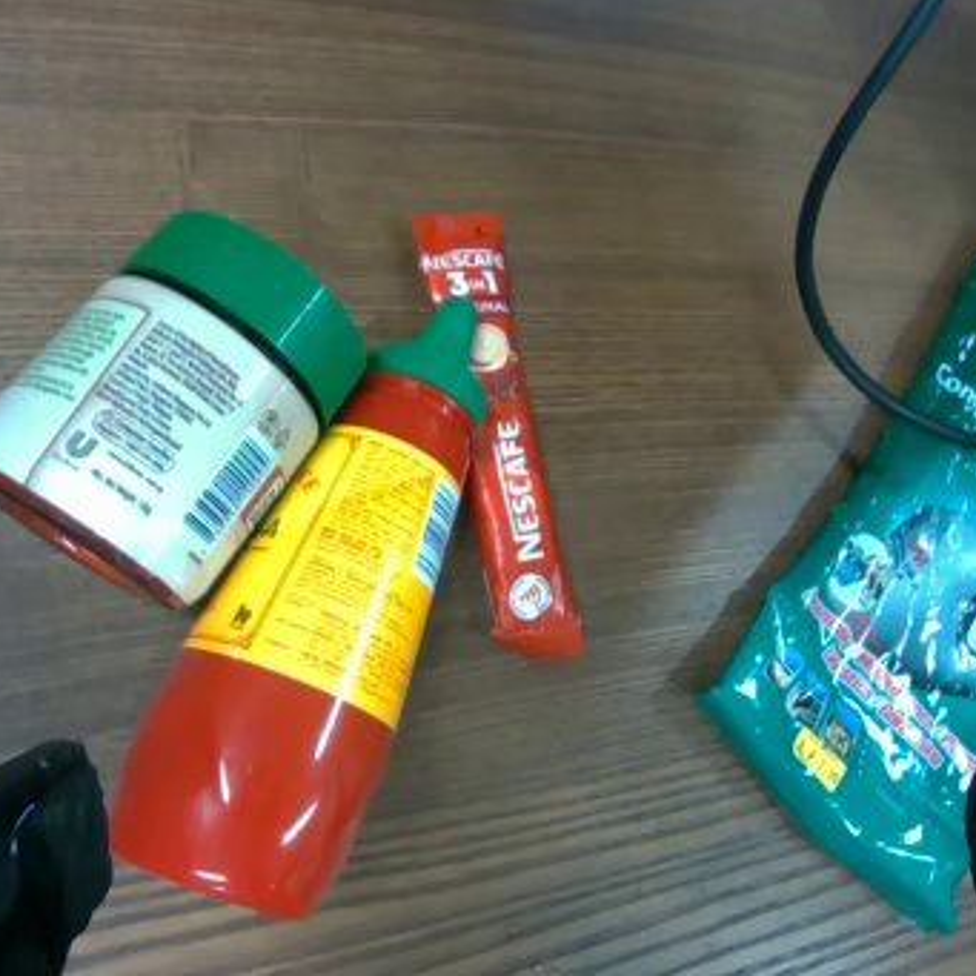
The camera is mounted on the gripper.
> If the image is rotated 180 degrees, which side of the red sachet located at (456, 236) does the red sauce bottle located at (253, 765) end up on: right or left?
A: right
B: left
A
> If a robot misplaced the green lid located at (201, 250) onto the red sachet located at (456, 236)'s location, which direction in the image fixes it, right or left?
A: right
B: left
B
> If depth keying removed only the more distant of the red sauce bottle located at (253, 765) and the red sachet located at (456, 236), would the red sachet located at (456, 236) disappear from the picture?
A: no
B: yes
B
> Sorting the image centre and the green lid by x ascending, which comes first, the object or the centre?
A: the centre
B: the object
B
